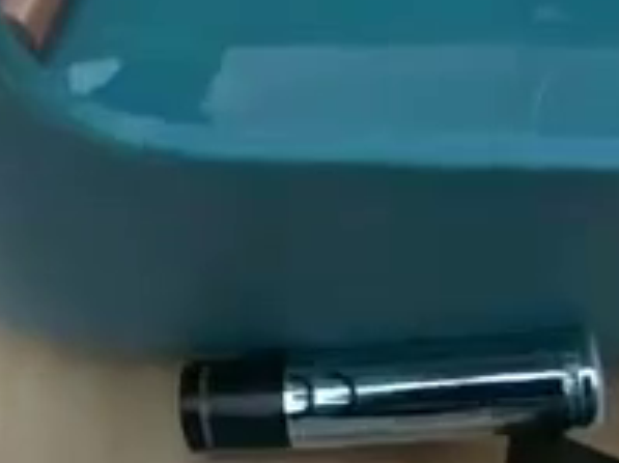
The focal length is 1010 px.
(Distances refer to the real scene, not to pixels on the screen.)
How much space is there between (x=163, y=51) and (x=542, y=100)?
0.169 ft

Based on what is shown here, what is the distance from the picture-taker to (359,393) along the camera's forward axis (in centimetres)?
9.7

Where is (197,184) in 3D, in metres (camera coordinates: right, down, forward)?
(-0.008, -0.003, 0.074)

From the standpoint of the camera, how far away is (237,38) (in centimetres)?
14.1

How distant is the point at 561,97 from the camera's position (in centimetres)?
14.3

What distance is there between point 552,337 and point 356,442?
0.021m

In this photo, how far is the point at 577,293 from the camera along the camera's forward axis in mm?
93

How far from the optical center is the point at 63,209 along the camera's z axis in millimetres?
77

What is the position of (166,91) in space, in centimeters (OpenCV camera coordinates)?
(-1.9, -1.9, 13.4)

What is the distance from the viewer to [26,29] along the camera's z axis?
0.128 meters

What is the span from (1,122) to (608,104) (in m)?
0.097

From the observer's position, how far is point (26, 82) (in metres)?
0.066

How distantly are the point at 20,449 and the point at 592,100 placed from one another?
0.293 ft

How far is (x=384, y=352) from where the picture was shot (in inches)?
3.90

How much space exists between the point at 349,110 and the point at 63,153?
0.070 meters

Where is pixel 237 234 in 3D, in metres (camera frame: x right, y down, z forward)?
(-0.006, 0.000, 0.081)

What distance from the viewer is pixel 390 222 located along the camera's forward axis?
0.081m
